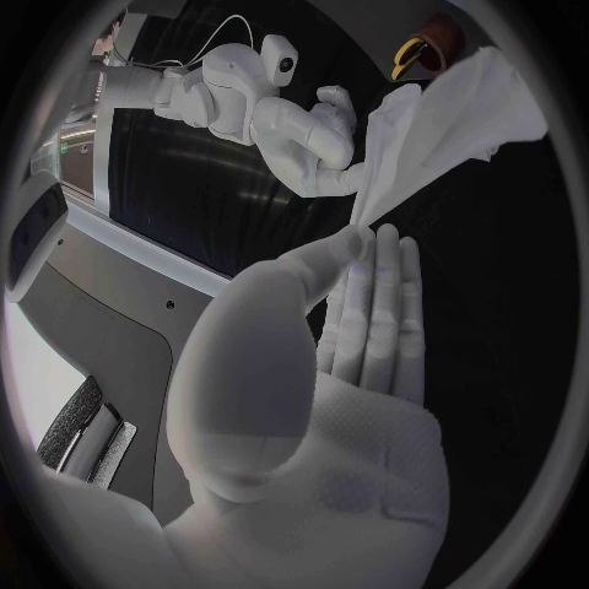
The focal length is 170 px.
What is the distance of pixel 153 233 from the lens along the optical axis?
45.83 inches

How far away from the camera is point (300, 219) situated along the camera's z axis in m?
1.228

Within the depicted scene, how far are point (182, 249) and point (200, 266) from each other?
22.3 centimetres

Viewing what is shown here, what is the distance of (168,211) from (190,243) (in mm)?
307

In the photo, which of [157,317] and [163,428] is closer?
[163,428]

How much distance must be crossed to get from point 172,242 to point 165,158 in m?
0.644

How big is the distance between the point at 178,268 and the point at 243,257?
0.619 metres

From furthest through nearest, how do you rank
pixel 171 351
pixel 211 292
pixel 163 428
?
1. pixel 211 292
2. pixel 171 351
3. pixel 163 428

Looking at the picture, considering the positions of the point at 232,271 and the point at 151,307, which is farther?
the point at 232,271

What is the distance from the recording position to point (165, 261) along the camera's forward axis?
48.07 inches

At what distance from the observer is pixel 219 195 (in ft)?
3.452

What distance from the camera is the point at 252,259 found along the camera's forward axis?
146.5 centimetres

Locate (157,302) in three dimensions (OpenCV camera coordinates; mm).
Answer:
(-1083, 42, 1038)

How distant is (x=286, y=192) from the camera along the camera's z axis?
1103mm

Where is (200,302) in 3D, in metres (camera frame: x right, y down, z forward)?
(-0.816, 0.046, 1.286)

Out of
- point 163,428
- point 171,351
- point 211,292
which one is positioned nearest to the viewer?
point 163,428

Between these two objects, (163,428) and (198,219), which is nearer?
(163,428)

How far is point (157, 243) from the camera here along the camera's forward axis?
123.4 centimetres

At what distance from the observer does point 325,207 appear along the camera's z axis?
3.493ft

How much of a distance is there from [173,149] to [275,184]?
0.747m

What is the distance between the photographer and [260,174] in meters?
1.005

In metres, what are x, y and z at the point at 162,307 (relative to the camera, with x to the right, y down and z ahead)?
(-1.039, 0.073, 1.050)

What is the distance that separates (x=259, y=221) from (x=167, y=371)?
1.103 meters
